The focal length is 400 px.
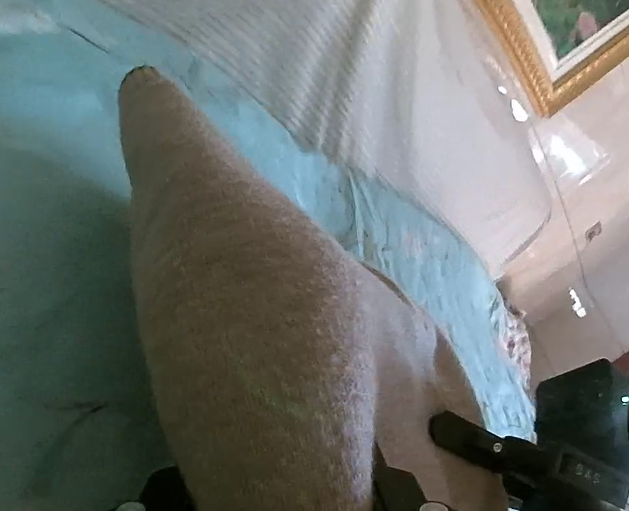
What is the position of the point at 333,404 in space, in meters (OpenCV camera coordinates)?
(0.005, 0.035, 0.089)

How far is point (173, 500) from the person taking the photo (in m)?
0.072

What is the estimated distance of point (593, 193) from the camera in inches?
47.72

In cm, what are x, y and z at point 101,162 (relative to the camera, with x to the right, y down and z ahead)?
(-13.7, -6.7, 23.1)

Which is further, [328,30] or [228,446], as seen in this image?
[328,30]

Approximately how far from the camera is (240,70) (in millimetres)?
439

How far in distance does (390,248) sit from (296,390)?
462 millimetres

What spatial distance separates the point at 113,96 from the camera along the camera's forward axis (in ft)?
0.882

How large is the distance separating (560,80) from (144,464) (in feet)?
3.717

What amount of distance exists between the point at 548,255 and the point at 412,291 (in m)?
1.218

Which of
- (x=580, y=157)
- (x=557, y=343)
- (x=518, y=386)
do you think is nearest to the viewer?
(x=518, y=386)

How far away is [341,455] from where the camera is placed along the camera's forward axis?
81 mm

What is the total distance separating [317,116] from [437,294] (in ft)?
1.026

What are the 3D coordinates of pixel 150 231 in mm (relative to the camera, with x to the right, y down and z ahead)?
(-55, -9, 127)

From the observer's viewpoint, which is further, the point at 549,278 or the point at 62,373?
the point at 549,278

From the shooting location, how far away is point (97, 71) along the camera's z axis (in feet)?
0.874

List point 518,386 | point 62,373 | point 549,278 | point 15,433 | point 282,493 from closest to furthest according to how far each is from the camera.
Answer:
1. point 282,493
2. point 15,433
3. point 62,373
4. point 518,386
5. point 549,278

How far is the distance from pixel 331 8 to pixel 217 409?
1.535 feet

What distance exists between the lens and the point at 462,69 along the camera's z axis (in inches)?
22.40

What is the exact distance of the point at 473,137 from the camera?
67.2 centimetres

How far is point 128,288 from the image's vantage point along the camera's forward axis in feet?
0.629

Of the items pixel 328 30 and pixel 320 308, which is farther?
pixel 328 30

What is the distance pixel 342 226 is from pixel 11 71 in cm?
38.3
